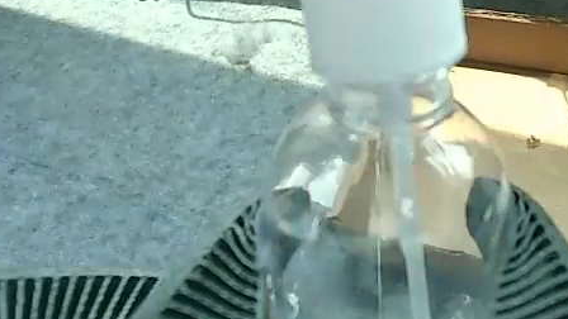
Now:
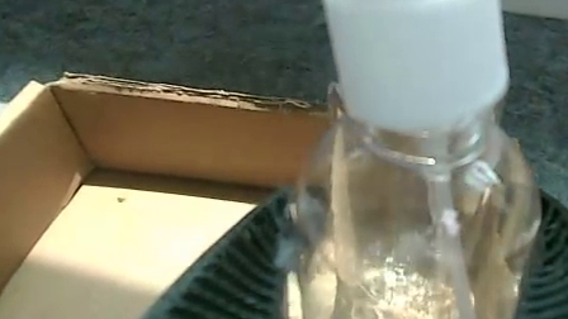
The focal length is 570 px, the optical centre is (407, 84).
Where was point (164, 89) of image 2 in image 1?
[483, 12]
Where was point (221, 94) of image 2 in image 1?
[513, 14]
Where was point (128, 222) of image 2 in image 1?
[461, 82]
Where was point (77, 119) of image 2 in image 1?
hidden
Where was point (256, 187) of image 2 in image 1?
[525, 68]
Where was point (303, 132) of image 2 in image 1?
[557, 36]
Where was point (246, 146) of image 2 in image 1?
[523, 44]
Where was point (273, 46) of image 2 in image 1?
out of view
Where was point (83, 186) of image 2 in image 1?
hidden
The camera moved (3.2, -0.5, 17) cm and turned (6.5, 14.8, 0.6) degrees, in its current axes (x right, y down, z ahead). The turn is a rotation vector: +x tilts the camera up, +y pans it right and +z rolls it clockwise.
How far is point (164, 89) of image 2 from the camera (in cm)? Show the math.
Match in image 1: (483, 12)
Lens distortion: small
Corrected for the turn = (483, 12) rotated by (-6.5, -14.8, -0.6) degrees = (334, 77)
Shift in x = 334 - 164 = 170 px
Pixels from centre = 334 - 407 = -73 px
Depth = (focal length × move right - pixels from centre × move ahead) / shift = (570 × 3.2 - (-73) × 17) / 170 = (1824 - (-1241)) / 170 = 3065 / 170 = 18.0 cm
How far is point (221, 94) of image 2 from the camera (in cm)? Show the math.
Match in image 1: (513, 14)
Lens distortion: small
Corrected for the turn = (513, 14) rotated by (-6.5, -14.8, -0.6) degrees = (364, 80)
Shift in x = 364 - 221 = 143 px
Pixels from centre = 364 - 407 = -43 px
Depth = (focal length × move right - pixels from centre × move ahead) / shift = (570 × 3.2 - (-43) × 17) / 143 = (1824 - (-731)) / 143 = 2555 / 143 = 17.9 cm
